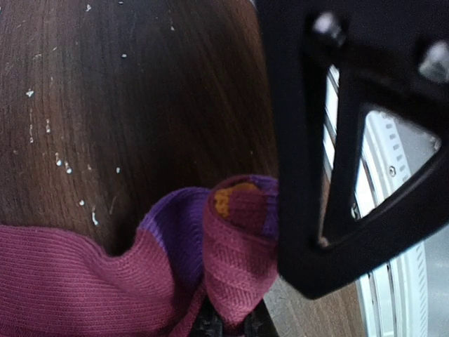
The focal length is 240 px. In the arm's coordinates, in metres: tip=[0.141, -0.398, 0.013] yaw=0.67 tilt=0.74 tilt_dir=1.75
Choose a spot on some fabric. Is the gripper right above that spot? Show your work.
Fabric: pixel (205, 242)
Spot straight below the gripper: (223, 291)
Offset right in the image ~ -0.019 m
Offset up in the image ~ 0.027 m
Image right, in the arm's axes = (cos(yaw), sin(yaw)) = (cos(0.67), sin(0.67)) = (0.784, 0.621)
Image up, in the arm's axes = (-sin(yaw), cos(yaw)) = (-0.621, 0.784)
Move = offset right * image right + offset up * image up = -0.019 * (0.784, 0.621) + 0.027 * (-0.621, 0.784) = (-0.032, 0.009) m
Goal = tip + move = (0.141, -0.398) + (-0.032, 0.009) = (0.109, -0.389) m
Distance to move = sqrt((-0.032)**2 + 0.009**2) = 0.033 m
Lined up (within 0.02 m)? 0.033 >= 0.02, so no
